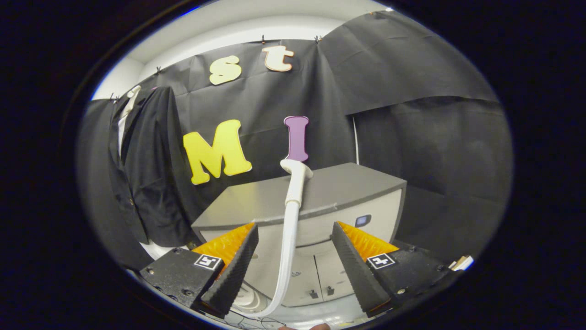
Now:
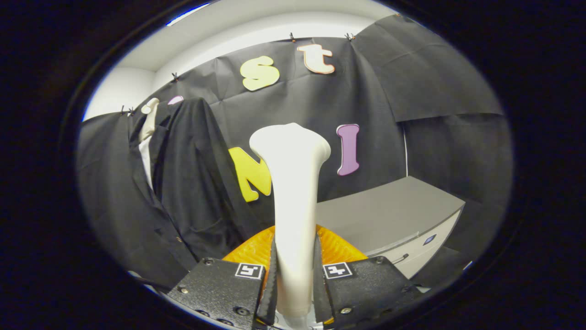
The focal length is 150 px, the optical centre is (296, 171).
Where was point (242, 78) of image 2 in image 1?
[210, 74]
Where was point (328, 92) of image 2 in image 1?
[281, 88]
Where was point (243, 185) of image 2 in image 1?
[195, 166]
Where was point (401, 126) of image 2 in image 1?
[351, 120]
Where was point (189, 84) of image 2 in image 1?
[167, 77]
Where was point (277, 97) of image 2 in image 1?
[235, 91]
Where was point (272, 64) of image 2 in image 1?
[237, 62]
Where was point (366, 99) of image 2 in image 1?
[319, 94]
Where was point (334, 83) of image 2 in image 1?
[288, 80]
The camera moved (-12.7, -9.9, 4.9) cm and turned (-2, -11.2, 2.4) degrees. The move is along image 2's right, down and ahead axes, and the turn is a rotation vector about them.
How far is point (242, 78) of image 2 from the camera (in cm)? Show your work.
In image 1: (210, 74)
Lens distortion: too large to triangulate
Estimated depth ~ 60.3 cm
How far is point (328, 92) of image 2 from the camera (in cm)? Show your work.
In image 1: (281, 88)
Lens distortion: too large to triangulate
Estimated depth ~ 64.7 cm
